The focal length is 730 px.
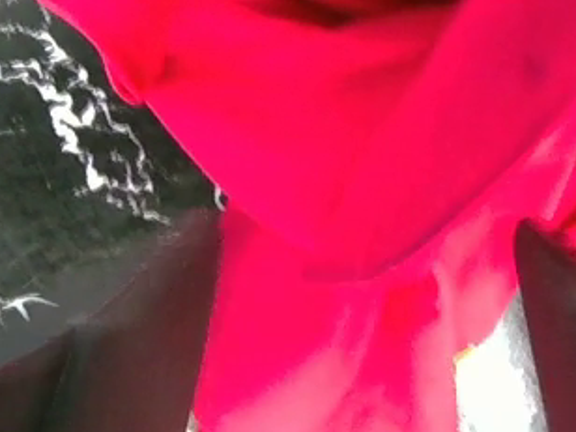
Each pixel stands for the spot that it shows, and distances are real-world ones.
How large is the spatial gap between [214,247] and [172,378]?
0.119 feet

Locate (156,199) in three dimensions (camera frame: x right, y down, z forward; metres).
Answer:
(-0.047, -0.007, 0.274)

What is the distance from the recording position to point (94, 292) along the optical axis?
10.5cm

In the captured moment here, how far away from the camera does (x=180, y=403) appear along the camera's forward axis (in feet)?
0.423

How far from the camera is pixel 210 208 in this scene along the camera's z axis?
0.275 m

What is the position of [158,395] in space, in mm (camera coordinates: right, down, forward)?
(-19, 27, 115)

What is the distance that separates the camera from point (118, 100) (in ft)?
0.892

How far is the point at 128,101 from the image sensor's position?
269 mm

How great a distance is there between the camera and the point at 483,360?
0.918 ft

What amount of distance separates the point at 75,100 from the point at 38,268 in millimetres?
62

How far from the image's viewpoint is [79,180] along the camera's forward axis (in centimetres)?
27.3

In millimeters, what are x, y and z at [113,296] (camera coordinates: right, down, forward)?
(-23, 11, 103)

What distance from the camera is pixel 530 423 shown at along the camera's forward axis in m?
0.279

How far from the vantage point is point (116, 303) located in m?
0.100
